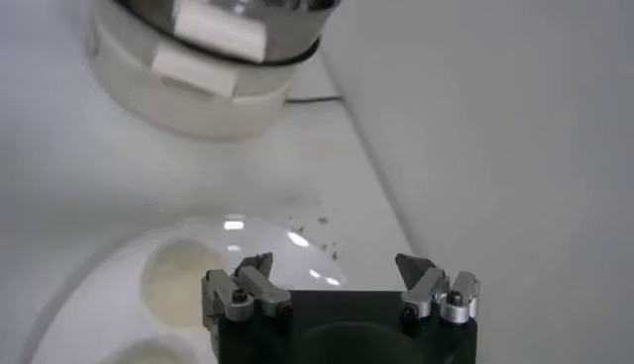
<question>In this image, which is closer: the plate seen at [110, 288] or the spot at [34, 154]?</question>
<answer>the plate seen at [110, 288]</answer>
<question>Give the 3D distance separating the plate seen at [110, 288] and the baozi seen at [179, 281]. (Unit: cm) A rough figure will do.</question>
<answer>~6 centimeters</answer>
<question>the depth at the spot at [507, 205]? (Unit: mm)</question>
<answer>~419 millimeters</answer>
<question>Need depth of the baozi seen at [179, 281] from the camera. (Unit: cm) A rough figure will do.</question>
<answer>~33 centimeters</answer>
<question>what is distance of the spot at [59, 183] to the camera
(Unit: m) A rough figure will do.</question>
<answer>~0.33 meters</answer>
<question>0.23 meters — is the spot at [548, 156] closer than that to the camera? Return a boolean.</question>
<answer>false</answer>
